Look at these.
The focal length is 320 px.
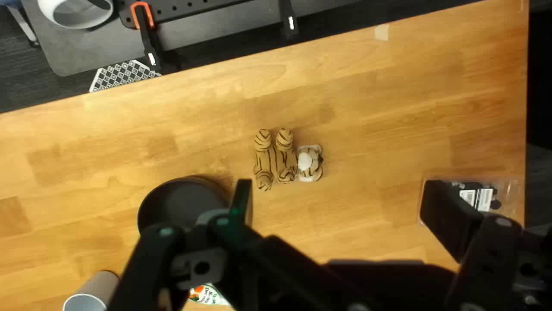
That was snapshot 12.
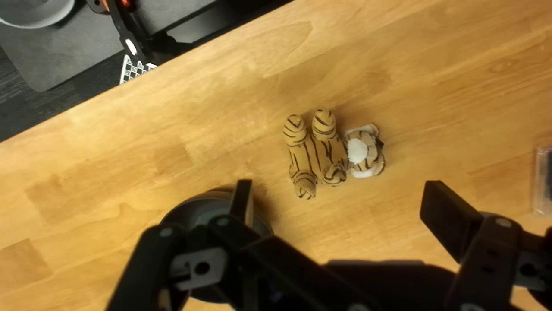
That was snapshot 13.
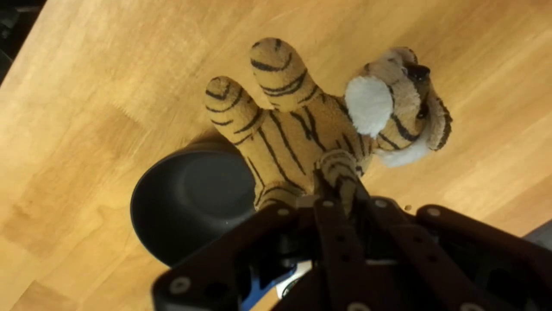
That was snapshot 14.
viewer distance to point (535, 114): 35 centimeters
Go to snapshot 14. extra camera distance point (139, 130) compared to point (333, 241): 27 centimeters
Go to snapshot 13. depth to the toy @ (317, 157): 42 centimeters
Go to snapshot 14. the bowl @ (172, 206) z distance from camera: 40 centimeters
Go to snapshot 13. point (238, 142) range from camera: 46 centimeters
